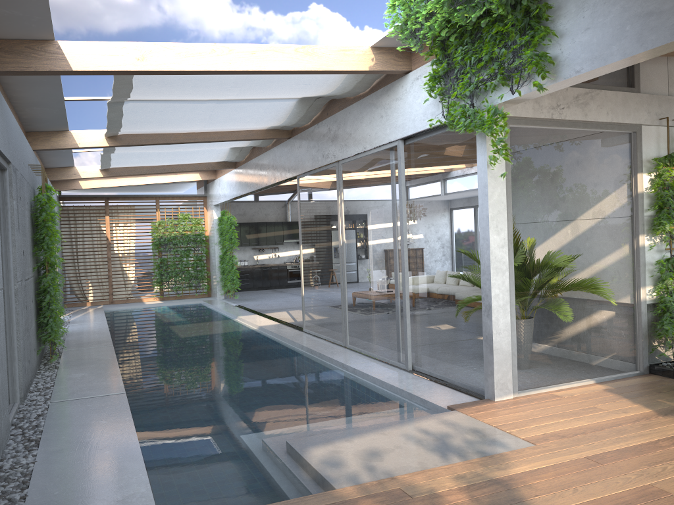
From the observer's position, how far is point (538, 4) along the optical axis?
4.52 meters

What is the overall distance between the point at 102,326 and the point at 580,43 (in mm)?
10462

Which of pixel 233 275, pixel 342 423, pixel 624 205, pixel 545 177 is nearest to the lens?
pixel 342 423

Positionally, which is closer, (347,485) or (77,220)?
(347,485)

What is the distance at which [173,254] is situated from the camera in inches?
677

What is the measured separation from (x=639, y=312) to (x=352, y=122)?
13.9 feet

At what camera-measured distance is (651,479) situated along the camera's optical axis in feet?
11.8

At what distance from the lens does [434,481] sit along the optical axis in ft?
12.1

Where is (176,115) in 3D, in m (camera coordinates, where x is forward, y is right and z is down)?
(8.28, -2.28, -1.95)

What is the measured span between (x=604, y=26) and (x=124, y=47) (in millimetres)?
4034

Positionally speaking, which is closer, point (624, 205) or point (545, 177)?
point (545, 177)

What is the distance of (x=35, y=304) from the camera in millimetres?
7790

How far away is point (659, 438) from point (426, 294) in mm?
2828

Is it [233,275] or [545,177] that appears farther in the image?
[233,275]

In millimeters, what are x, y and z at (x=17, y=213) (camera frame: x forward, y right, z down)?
(6259, -3427, -420)

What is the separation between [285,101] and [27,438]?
5533mm

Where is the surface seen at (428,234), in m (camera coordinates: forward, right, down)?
(6.51, 1.02, -0.20)

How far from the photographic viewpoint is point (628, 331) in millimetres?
6159

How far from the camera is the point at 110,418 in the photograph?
5.38 meters

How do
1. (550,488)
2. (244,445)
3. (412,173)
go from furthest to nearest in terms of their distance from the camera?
(412,173), (244,445), (550,488)

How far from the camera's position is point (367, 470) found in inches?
155

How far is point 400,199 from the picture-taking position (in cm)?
688

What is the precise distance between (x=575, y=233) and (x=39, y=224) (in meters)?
6.67
